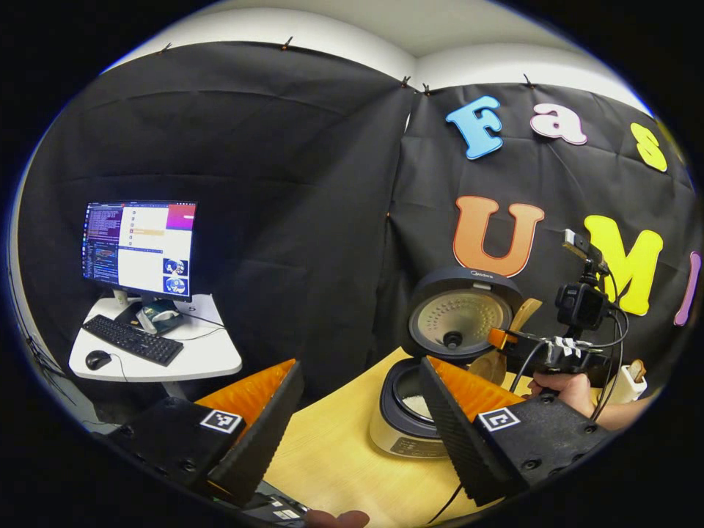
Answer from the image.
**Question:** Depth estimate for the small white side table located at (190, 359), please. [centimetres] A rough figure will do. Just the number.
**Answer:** 41

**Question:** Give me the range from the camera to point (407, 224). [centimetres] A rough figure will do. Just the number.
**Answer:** 89

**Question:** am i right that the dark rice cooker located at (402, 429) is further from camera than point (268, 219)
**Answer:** no

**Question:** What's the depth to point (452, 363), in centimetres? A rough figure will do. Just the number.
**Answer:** 41

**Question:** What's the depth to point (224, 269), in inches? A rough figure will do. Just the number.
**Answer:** 30

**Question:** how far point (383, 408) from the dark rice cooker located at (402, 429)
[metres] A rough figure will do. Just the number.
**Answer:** 0.05

